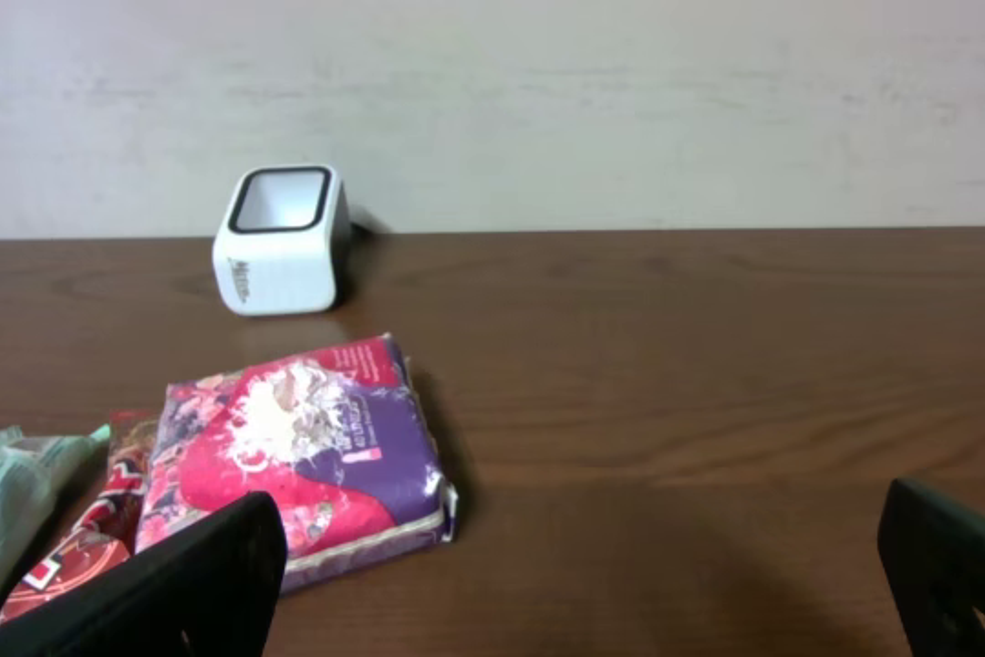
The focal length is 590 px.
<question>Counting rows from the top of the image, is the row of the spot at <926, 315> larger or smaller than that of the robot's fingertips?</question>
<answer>The row number is smaller for the spot at <926, 315>.</answer>
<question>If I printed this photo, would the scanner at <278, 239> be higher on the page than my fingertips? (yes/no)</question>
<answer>Yes.</answer>
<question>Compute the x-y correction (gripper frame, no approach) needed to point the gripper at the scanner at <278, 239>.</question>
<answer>Aligning the claw with the scanner at <278, 239> in the gripper's own frame takes 22.5 centimeters left and 5.5 centimeters down.</answer>
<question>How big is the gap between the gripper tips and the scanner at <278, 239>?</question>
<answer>42.9 centimeters, roughly.</answer>
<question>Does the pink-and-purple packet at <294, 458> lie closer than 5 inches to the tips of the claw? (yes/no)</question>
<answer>No</answer>
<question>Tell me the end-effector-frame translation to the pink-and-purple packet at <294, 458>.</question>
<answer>The gripper should go 11.8 centimeters left, 8.4 centimeters down and 13.2 centimeters forward.</answer>
